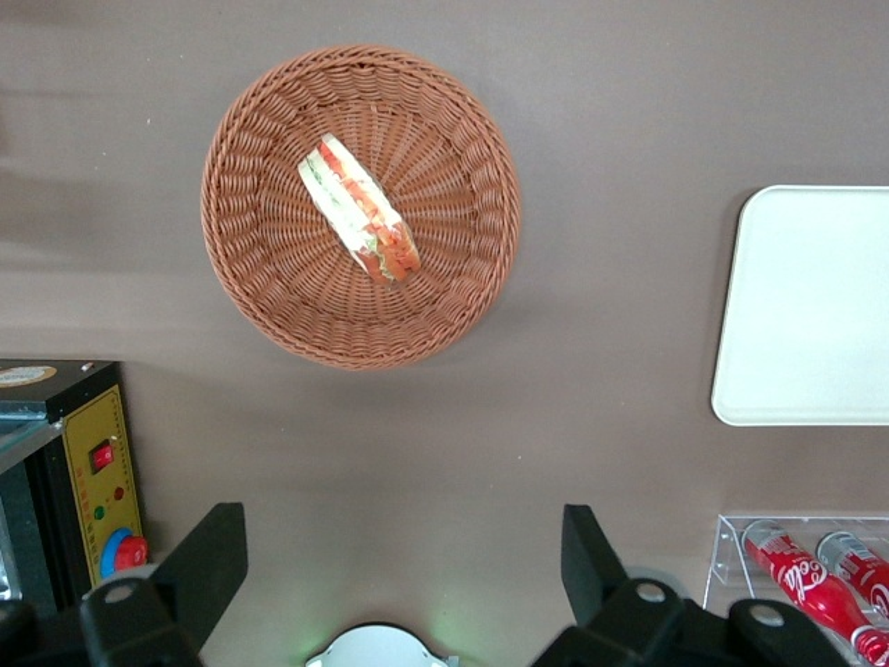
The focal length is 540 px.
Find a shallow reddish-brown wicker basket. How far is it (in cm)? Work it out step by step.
Location: (229, 235)
Opposite edges: (361, 46), (361, 368)
Span in the image = 368 - 46 = 322 px
Actual span ≈ 28.9 cm
Distance from the camera = focal length × actual span / span in the image = 540 × 28.9 / 322 = 48.5 cm
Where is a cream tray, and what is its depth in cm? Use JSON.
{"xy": [813, 306], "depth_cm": 58.5}
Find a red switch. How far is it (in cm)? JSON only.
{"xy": [103, 456], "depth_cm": 56.1}
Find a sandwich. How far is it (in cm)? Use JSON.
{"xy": [360, 209], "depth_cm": 44.2}
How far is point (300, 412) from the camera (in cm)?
61.1
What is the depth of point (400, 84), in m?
0.482
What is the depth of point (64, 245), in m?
0.555
